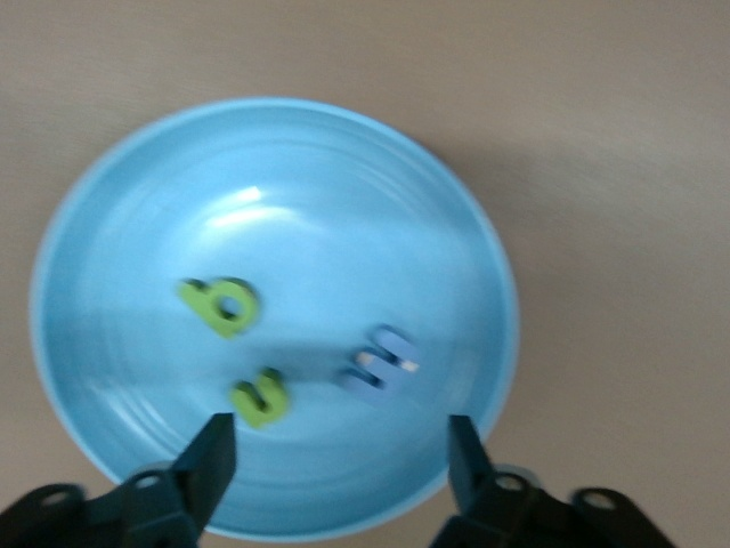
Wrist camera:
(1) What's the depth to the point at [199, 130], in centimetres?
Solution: 16.9 centimetres
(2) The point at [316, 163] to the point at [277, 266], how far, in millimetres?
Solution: 49 millimetres
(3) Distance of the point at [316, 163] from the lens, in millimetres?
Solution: 183 millimetres
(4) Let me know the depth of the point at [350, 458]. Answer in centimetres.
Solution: 22.2 centimetres
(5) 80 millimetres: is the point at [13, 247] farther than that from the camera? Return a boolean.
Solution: true
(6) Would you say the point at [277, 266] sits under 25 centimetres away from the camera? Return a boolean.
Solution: true
